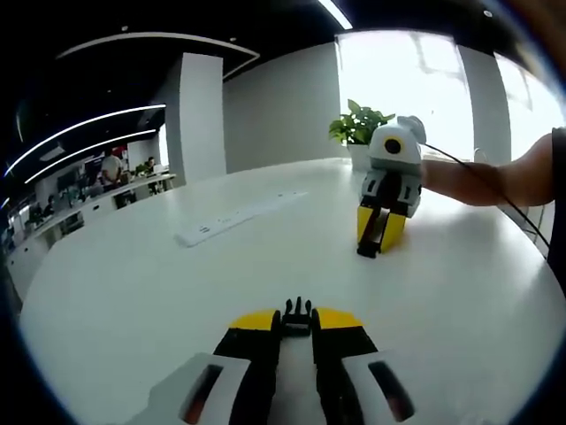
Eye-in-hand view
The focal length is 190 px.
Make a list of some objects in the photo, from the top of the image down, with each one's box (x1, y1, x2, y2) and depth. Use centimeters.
1. green potted plant: [329, 99, 395, 170], 78.7 cm
2. green potted plant: [134, 163, 149, 177], 338.6 cm
3. white power strip: [173, 192, 307, 248], 24.4 cm

